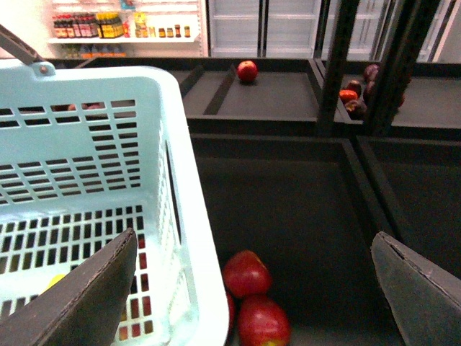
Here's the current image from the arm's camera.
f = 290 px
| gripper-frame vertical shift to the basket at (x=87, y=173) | Down by 0.111m |
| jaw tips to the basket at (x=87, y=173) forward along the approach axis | 0.244m |
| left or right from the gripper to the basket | Left |
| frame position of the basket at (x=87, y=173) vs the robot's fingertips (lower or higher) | Higher |
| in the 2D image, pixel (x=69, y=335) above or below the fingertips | Below |
